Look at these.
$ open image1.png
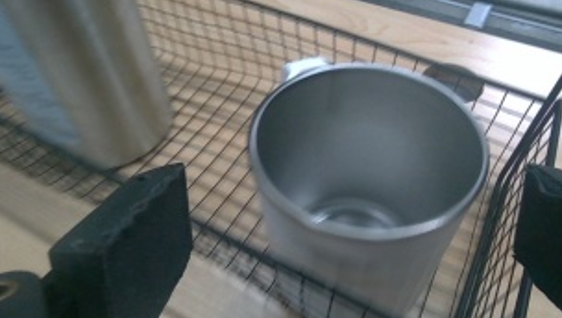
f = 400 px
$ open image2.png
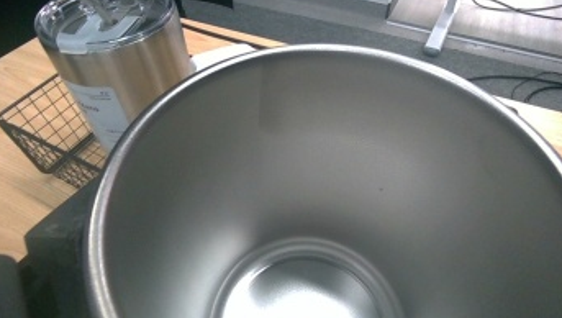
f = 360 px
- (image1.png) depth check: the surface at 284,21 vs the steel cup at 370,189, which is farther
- the surface at 284,21
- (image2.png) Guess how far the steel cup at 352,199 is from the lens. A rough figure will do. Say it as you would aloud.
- eleven centimetres
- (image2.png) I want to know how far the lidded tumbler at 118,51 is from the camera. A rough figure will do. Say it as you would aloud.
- twenty-one centimetres
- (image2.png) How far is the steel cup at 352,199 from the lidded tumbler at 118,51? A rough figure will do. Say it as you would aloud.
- seventeen centimetres
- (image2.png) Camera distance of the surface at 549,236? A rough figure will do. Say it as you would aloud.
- seven centimetres
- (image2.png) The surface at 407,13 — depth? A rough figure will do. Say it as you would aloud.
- one hundred seventy-seven centimetres
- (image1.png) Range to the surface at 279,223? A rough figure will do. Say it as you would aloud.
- fourteen centimetres
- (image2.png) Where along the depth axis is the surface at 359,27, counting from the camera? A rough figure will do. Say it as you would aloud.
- one hundred seventy-four centimetres
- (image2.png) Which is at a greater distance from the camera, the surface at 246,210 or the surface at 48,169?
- the surface at 48,169
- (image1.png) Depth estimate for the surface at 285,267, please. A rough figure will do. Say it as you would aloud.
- fifteen centimetres
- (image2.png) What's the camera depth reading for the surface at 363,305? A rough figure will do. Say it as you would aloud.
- eleven centimetres
